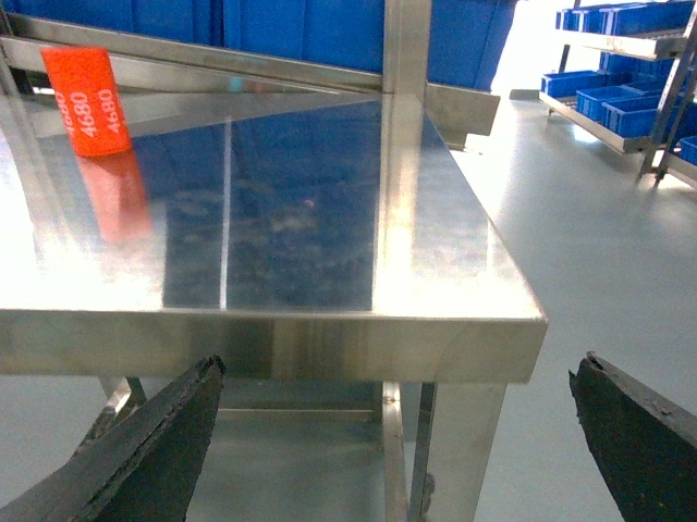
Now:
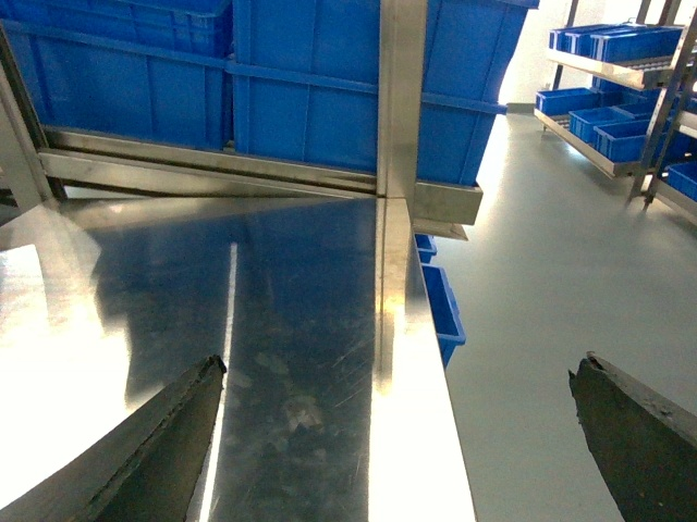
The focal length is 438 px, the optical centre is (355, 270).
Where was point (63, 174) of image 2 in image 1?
[29, 65]
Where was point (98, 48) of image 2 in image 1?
out of view
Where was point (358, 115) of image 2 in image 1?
[363, 3]
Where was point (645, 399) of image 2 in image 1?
on the gripper
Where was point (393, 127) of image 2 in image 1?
[403, 4]
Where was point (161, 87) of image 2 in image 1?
out of view
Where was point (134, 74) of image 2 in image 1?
out of view
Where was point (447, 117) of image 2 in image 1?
[461, 7]
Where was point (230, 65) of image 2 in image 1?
out of view
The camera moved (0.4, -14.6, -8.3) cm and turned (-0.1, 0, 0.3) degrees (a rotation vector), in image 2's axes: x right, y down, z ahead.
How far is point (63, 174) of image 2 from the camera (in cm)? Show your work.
Same point in image 1: (29, 65)
Lens distortion: small
With the camera's turn undone = (29, 65) rotated by (0.1, 0, -0.3) degrees = (28, 66)
Parallax in y = 66 − 174 = -108 px
Pixels from centre = 66 − 270 = -204 px
Depth = (focal length × move down − pixels from centre × move ahead) / parallax = (438 × (-14.6) − (-204) × (-8.3)) / (-108) = (-6394.8 − 1693.2) / (-108) = -8088 / (-108) = 74.9 cm
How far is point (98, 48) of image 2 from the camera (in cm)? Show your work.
Same point in image 1: out of view, so can't triangulate
Depth ≈ 75.0 cm
